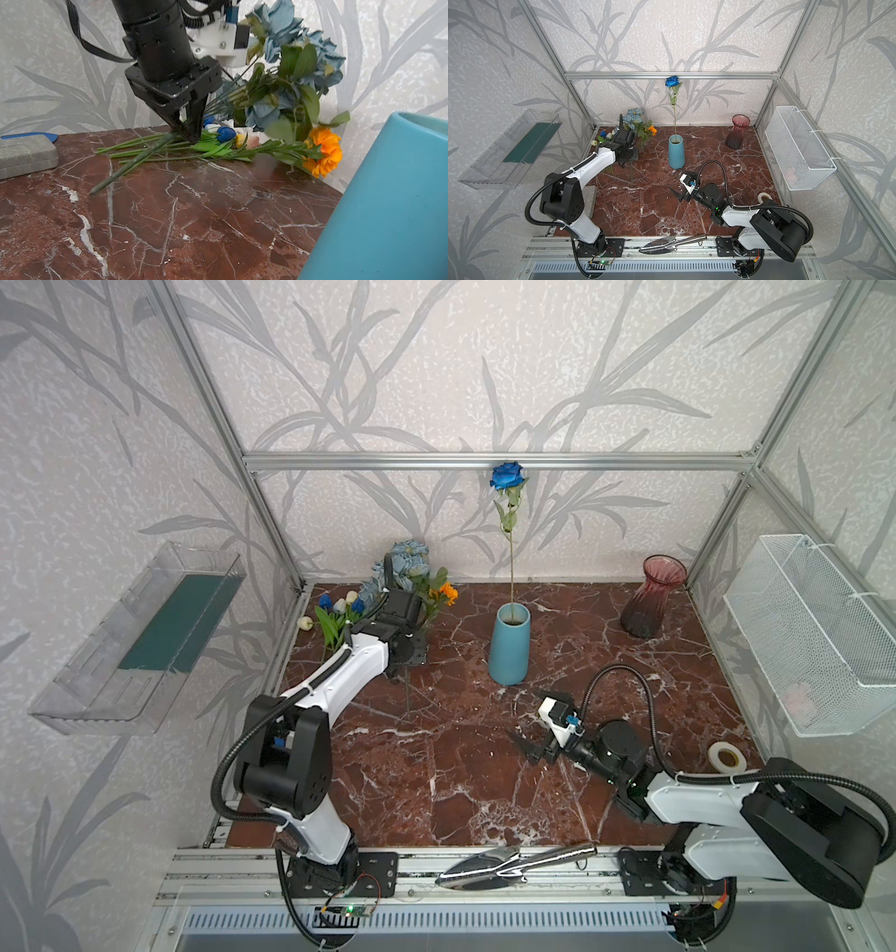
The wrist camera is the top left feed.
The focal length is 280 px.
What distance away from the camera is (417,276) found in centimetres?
18.9

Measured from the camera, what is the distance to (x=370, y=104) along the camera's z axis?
0.585 m

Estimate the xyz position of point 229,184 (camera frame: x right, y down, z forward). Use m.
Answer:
(0.008, 0.083, 0.522)

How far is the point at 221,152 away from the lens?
0.616 metres

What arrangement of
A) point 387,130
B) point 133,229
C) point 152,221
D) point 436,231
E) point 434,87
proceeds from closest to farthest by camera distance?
point 436,231 < point 387,130 < point 133,229 < point 152,221 < point 434,87

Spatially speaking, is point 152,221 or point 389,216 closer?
point 389,216

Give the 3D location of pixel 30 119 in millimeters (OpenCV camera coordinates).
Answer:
(-433, -41, 598)

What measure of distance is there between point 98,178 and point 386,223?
0.415 metres

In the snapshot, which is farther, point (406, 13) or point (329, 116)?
point (329, 116)

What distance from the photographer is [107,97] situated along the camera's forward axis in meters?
0.696

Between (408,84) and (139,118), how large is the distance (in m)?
0.609

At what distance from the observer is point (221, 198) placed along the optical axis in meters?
0.474

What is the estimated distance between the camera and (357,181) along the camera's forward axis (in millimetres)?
220

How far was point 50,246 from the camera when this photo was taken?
307 millimetres

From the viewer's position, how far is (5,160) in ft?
1.300

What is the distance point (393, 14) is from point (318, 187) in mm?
317

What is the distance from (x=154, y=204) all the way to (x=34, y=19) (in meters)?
0.435

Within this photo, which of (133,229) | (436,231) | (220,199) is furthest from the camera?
(220,199)

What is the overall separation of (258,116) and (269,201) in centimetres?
14.3

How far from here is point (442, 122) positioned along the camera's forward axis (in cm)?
22.8

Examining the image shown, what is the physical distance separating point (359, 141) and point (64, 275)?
57.2cm

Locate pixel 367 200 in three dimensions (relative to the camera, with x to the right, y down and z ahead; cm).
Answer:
(10.1, 4.2, 20.4)

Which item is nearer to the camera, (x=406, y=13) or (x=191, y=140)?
(x=191, y=140)
